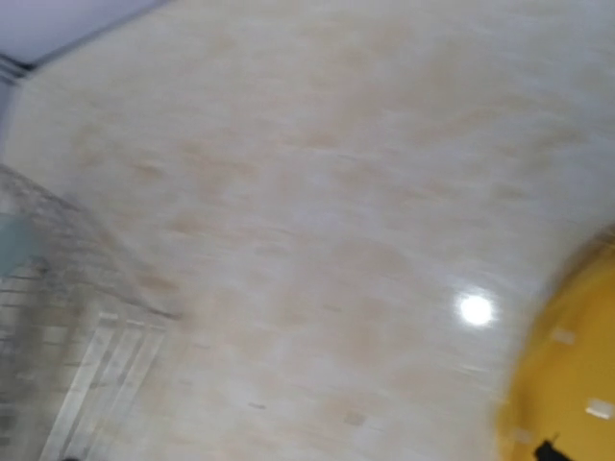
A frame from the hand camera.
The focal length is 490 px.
Prompt: depth of the point at (x=212, y=219)
(Unit: cm) Round it.
Response: Approx. 40cm

Prompt: which of the point at (x=263, y=27) and the point at (x=450, y=153) does the camera see from farther away
Response: The point at (x=263, y=27)

Prompt: Estimate the true distance between the point at (x=263, y=27) and the point at (x=450, y=153). (Unit: cm) Round it.
Response: Approx. 23cm

